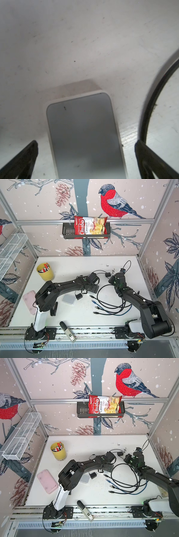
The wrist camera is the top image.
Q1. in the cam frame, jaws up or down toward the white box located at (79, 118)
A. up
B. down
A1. A. up

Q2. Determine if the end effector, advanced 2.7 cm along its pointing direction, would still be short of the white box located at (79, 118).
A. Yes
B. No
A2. B. No

